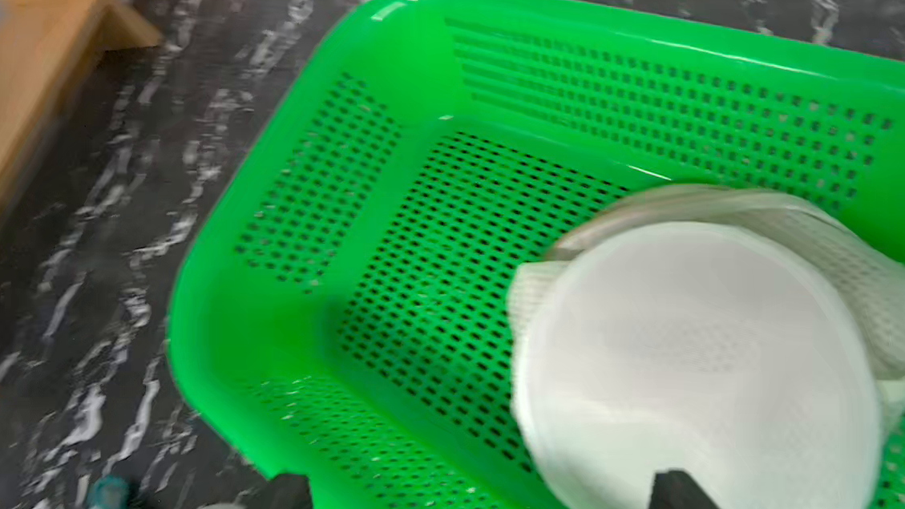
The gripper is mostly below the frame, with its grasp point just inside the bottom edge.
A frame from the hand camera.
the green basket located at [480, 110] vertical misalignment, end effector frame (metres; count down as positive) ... 0.041
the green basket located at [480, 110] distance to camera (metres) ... 0.402
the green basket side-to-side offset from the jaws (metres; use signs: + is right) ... -0.005
